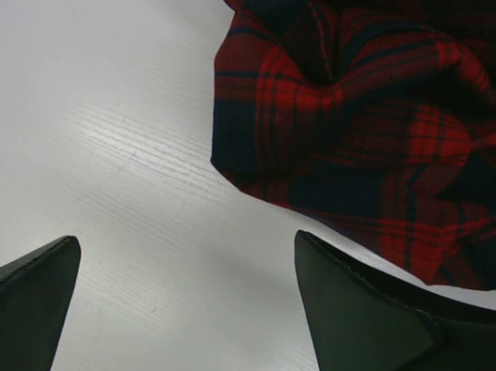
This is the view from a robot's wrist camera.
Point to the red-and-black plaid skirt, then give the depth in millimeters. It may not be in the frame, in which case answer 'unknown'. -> (347, 107), 147 millimetres
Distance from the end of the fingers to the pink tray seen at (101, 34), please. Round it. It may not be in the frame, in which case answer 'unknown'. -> unknown
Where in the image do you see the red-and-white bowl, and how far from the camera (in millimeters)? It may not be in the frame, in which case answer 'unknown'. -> unknown
